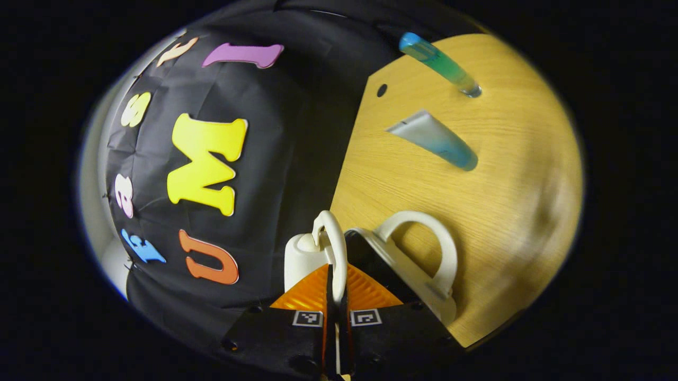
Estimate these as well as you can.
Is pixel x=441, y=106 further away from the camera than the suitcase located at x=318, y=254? Yes.
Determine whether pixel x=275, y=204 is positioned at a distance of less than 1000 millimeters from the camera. Yes.
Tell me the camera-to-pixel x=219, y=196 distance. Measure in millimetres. 448
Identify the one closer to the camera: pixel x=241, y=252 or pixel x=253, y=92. pixel x=253, y=92
